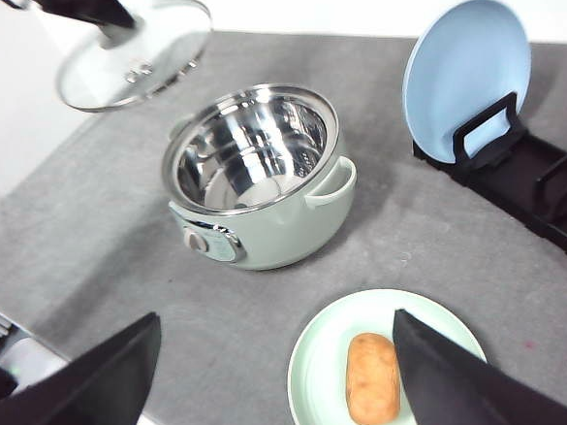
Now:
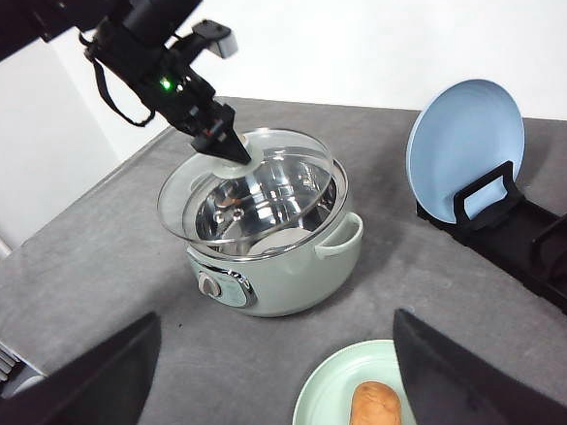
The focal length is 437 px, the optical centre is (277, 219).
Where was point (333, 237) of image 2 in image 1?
[325, 184]
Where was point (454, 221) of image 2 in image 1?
[453, 161]
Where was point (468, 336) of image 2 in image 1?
[467, 281]
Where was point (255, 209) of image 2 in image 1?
[240, 156]
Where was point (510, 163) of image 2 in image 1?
[513, 94]
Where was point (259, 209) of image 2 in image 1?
[244, 155]
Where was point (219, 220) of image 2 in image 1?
[202, 171]
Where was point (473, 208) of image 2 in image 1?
[473, 145]
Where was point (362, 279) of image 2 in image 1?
[356, 227]
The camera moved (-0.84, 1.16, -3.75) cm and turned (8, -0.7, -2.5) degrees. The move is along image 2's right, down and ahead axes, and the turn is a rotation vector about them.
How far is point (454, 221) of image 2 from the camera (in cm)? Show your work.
Match in image 1: (453, 161)
Lens distortion: small
With the camera's turn undone = (453, 161) rotated by (-8, 0.7, 2.5) degrees = (459, 230)
Parallax in y = 230 - 221 = 9 px, too small to triangulate
Depth ≈ 62.7 cm
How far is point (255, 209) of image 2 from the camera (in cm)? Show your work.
Match in image 1: (240, 156)
Lens distortion: small
With the camera's turn undone = (240, 156) rotated by (-8, 0.7, 2.5) degrees = (247, 216)
Parallax in x = 247 - 255 = -8 px, too small to triangulate
Depth ≈ 63.5 cm
